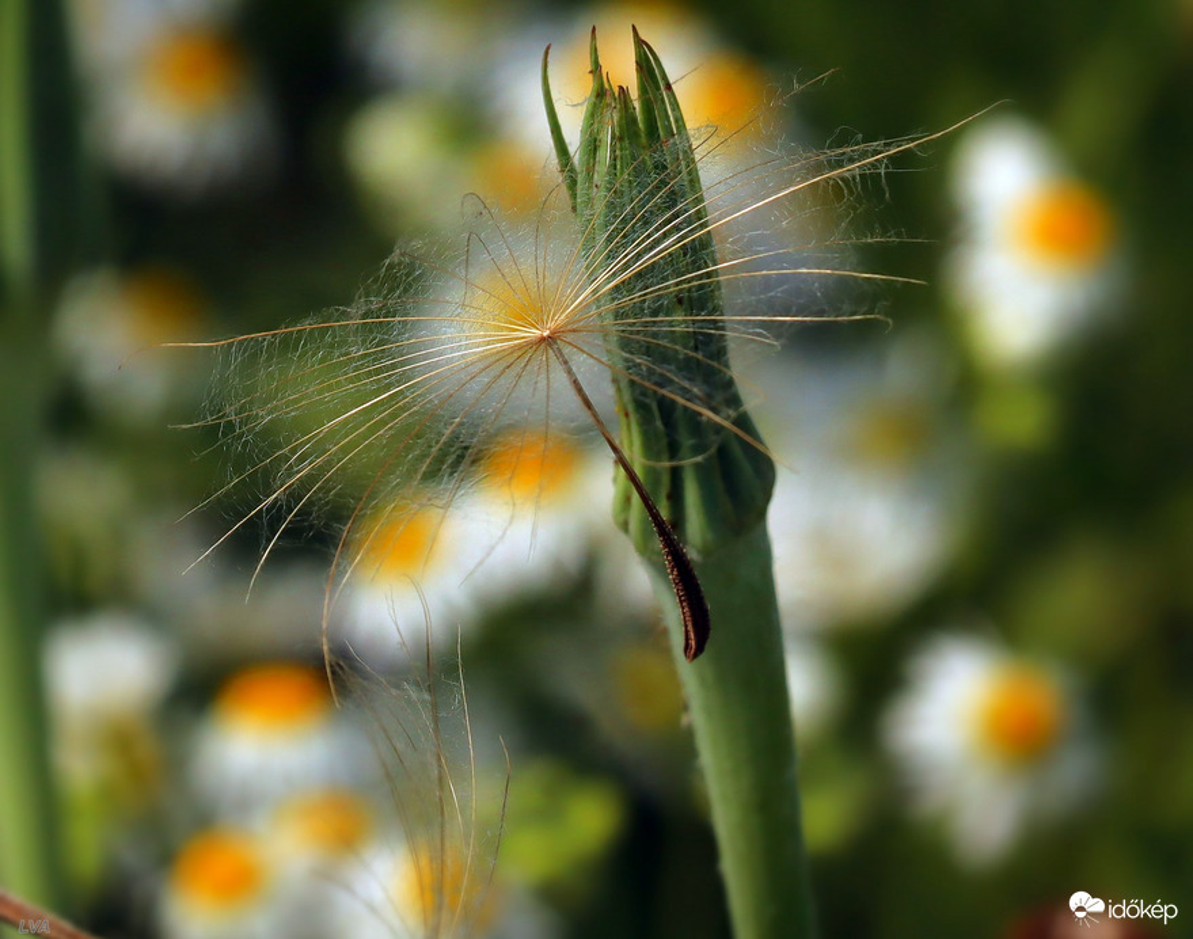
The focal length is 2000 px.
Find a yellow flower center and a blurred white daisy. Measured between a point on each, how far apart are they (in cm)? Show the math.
Yellow flower center: at (274, 698), depth ~ 17.1 cm
Blurred white daisy: at (861, 483), depth ~ 17.1 cm
Difference across the image ~ 5.3 cm
Depth difference = 17.1 - 17.1 = 0.0 cm
Distance = sqrt(difference across the image**2 + depth difference**2) = sqrt(5.3**2 + 0.0**2) = 5.3 cm
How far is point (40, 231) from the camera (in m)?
0.127
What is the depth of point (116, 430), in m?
0.191
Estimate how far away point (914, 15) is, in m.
0.194
